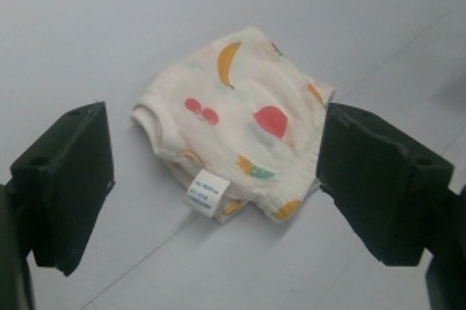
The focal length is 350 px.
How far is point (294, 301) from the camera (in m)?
0.217
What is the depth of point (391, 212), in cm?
8.2
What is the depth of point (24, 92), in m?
0.274
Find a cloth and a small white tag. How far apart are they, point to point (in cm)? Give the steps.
Cloth: at (230, 111), depth: about 27.9 cm
Small white tag: at (206, 188), depth: about 21.5 cm
Difference in the image plane: about 6.1 cm
Depth difference = 27.9 - 21.5 = 6.4 cm
Distance = sqrt(difference in the image plane^2 + depth difference^2) = sqrt(6.1^2 + 6.4^2) = 8.8 cm
